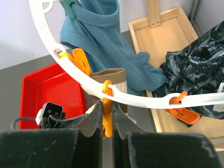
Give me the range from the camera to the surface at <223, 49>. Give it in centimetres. 26.9 cm.
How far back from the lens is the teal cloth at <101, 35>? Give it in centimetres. 23.8 cm.
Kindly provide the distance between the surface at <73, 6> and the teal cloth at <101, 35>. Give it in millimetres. 64 mm.
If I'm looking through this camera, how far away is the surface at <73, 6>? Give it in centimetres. 19.3 cm.
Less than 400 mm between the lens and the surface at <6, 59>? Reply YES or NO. NO.
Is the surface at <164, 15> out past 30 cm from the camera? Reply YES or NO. YES.
